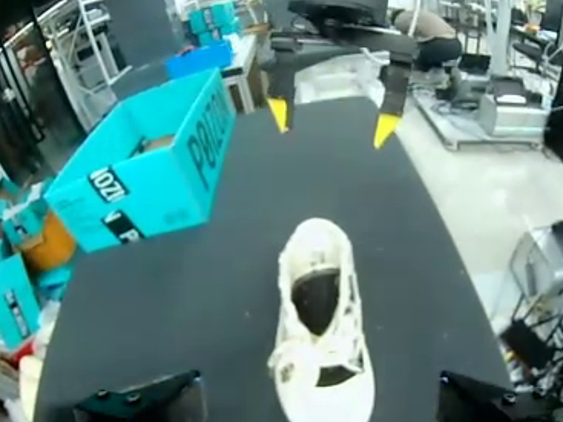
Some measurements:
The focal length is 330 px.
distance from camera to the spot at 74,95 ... 3378 mm
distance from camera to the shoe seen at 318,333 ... 289 mm
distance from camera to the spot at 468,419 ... 66 mm
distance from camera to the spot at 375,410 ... 272 mm
